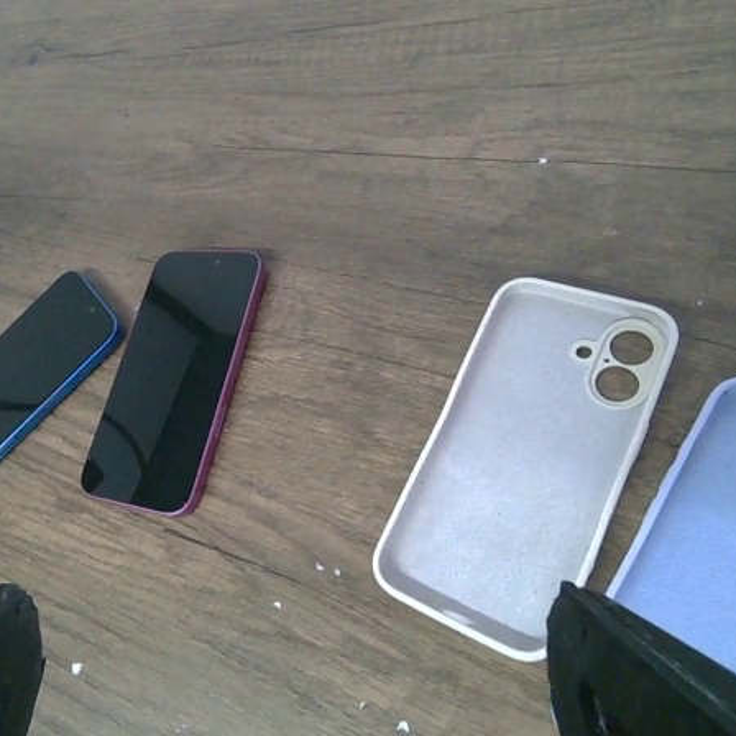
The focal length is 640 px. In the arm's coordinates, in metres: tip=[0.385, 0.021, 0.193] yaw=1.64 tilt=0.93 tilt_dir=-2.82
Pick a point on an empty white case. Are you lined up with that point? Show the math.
Empty white case: pixel (526, 459)
Spot straight below the gripper: (441, 672)
Offset right in the picture: about 0.043 m
Offset up in the picture: about 0.080 m
Picture right, in the arm's axes = (cos(yaw), sin(yaw)) = (cos(1.64), sin(1.64)) = (-0.069, 0.998)
Picture up, in the arm's axes = (-sin(yaw), cos(yaw)) = (-0.998, -0.069)
Move = offset right * picture right + offset up * picture up = 0.043 * (-0.069, 0.998) + 0.080 * (-0.998, -0.069) = (-0.083, 0.037) m
New position = tip + move = (0.385, 0.021) + (-0.083, 0.037) = (0.302, 0.058) m
Distance to move = sqrt((-0.083)^2 + 0.037^2) = 0.091 m
Lined up (within 0.02 m)? 0.091 >= 0.02, so no
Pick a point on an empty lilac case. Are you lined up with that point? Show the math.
Empty lilac case: pixel (731, 526)
Spot straight below the gripper: (441, 672)
Offset right in the picture: about 0.108 m
Offset up in the picture: about 0.047 m
Picture right, in the arm's axes = (cos(yaw), sin(yaw)) = (cos(1.64), sin(1.64)) = (-0.069, 0.998)
Picture up, in the arm's axes = (-sin(yaw), cos(yaw)) = (-0.998, -0.069)
Move = offset right * picture right + offset up * picture up = 0.108 * (-0.069, 0.998) + 0.047 * (-0.998, -0.069) = (-0.054, 0.105) m
New position = tip + move = (0.385, 0.021) + (-0.054, 0.105) = (0.331, 0.126) m
Distance to move = sqrt((-0.054)^2 + 0.105^2) = 0.118 m
Lined up (within 0.02 m)? 0.118 >= 0.02, so no
